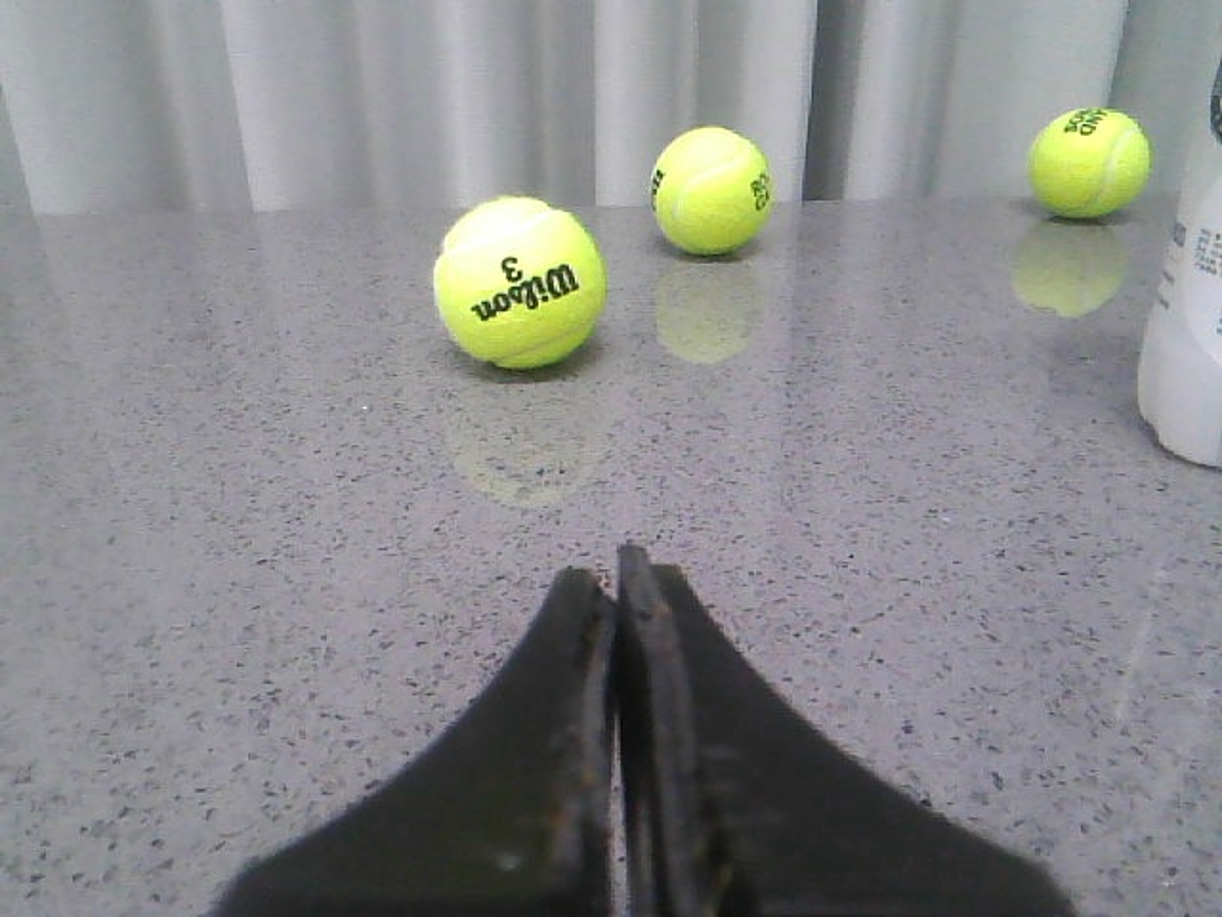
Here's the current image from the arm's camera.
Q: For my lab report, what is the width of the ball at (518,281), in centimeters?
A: 6.7 centimeters
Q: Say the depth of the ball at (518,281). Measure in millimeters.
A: 347 millimeters
